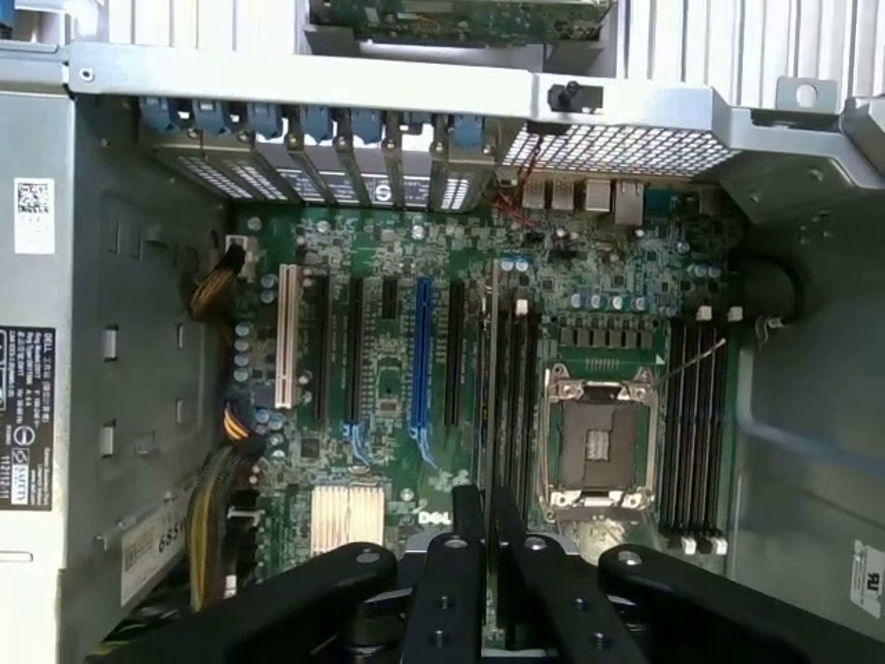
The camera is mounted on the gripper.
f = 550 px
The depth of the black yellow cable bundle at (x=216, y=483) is 26 centimetres.
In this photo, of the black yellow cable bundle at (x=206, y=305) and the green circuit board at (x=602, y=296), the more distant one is the green circuit board.
